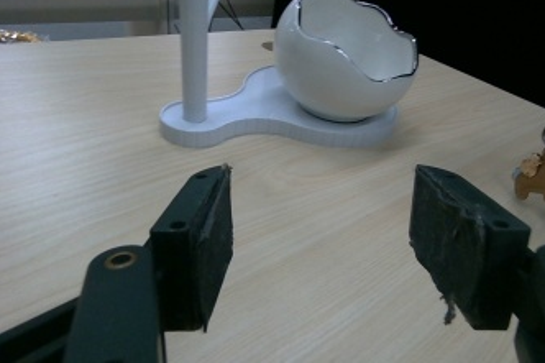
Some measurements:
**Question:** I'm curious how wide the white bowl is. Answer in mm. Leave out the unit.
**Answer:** 124

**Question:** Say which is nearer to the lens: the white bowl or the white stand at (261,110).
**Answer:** white bowl

